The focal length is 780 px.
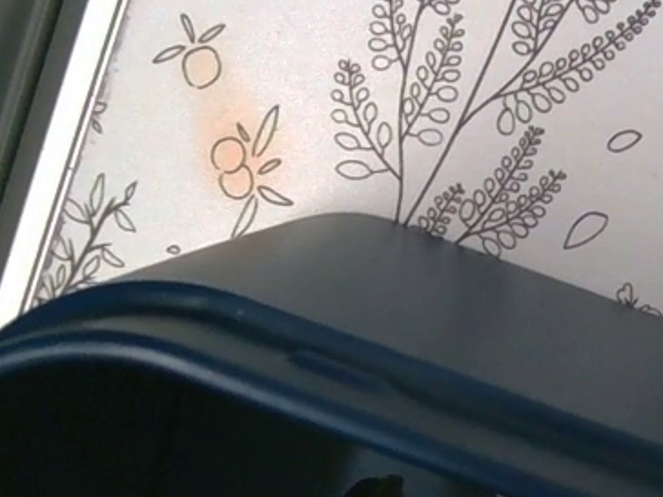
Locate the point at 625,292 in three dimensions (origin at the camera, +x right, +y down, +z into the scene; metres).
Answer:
(0.040, 0.006, 0.102)

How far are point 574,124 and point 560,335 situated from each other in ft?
0.121

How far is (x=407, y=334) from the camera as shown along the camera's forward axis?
2.50 inches

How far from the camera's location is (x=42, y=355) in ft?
0.191

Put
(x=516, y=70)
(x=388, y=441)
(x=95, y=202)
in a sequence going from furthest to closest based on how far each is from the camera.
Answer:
1. (x=95, y=202)
2. (x=516, y=70)
3. (x=388, y=441)

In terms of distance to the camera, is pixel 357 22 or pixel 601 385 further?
pixel 357 22

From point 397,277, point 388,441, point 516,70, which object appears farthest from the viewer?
point 516,70

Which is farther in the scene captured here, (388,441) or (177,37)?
(177,37)

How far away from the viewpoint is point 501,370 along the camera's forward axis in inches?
2.40

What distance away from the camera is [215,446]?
120 millimetres

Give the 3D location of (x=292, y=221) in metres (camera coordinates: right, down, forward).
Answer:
(-0.005, -0.004, 0.108)

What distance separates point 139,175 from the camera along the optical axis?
12.2cm

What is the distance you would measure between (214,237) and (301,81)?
0.085 feet

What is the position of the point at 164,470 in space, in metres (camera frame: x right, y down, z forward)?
(-0.023, 0.033, 0.123)

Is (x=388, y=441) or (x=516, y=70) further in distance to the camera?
(x=516, y=70)

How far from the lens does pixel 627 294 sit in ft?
0.334

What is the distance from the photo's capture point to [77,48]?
0.122 m

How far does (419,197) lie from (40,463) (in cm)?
5.5

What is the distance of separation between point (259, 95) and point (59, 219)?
0.037m

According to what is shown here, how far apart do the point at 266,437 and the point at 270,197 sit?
0.035 m

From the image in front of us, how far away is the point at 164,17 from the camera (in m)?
0.117

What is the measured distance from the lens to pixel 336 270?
7.7 cm

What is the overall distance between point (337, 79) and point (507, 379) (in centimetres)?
6.3
